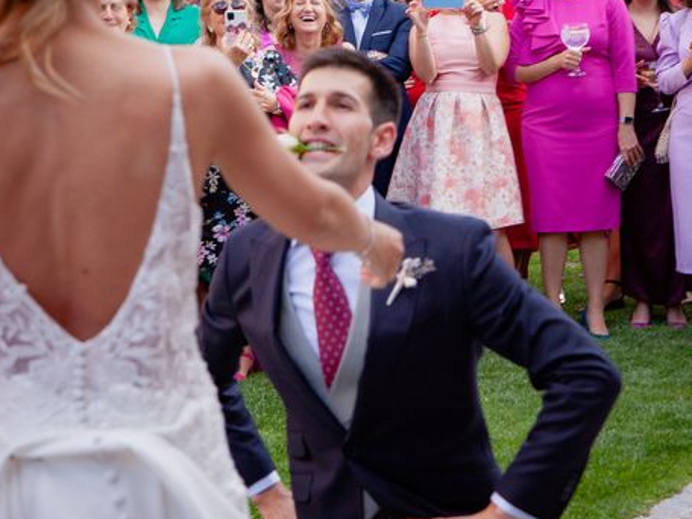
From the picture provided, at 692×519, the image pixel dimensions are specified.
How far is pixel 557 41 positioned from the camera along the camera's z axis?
316 inches

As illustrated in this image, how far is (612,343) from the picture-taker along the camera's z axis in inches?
310

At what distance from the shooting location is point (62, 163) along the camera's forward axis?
1.96 metres

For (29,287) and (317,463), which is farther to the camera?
(317,463)

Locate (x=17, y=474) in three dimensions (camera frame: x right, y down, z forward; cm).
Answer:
(-45, 29, 205)

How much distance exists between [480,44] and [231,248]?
504cm

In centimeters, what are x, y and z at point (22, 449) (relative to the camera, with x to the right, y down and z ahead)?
(-44, 26, 203)

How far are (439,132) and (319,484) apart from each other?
17.2 feet

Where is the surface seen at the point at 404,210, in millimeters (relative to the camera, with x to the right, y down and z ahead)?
(124, -104, 3139)

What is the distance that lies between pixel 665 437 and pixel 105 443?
13.7 ft

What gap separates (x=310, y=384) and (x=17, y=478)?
100cm

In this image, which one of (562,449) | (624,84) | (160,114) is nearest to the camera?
(160,114)

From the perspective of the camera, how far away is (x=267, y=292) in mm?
3035

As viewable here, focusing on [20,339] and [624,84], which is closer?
[20,339]

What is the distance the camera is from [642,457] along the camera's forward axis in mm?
5581

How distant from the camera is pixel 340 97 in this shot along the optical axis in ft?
11.0

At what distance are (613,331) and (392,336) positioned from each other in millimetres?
5512

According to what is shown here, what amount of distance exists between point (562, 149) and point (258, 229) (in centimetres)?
516

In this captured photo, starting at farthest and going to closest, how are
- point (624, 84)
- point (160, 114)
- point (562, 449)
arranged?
point (624, 84) > point (562, 449) > point (160, 114)

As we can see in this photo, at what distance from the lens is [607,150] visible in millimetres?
8108

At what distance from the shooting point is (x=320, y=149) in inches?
128

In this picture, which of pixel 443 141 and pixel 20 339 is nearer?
pixel 20 339

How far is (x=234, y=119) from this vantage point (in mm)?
2066
